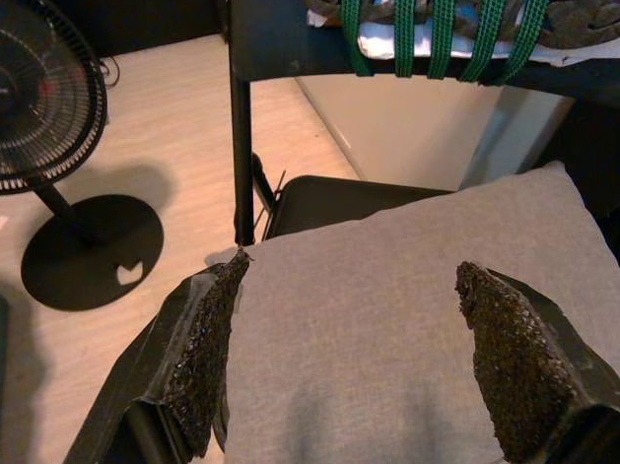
Prompt: Would you say the surface at (293, 453) or the surface at (152, 433) is farther from the camera?
Response: The surface at (293, 453).

Prompt: what depth is the surface at (580, 80) at
Response: 0.333m.

Prompt: The surface at (152, 433) to the surface at (172, 387), how far?
Response: 0.008m.

